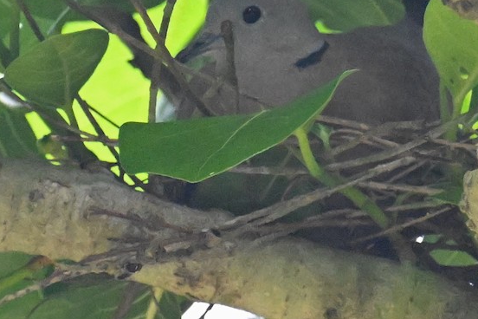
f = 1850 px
**What's the real length of the dark shadowed leaf at pixel x=214, y=137, longest dimension (centimetres)? Just the number.**
8.2

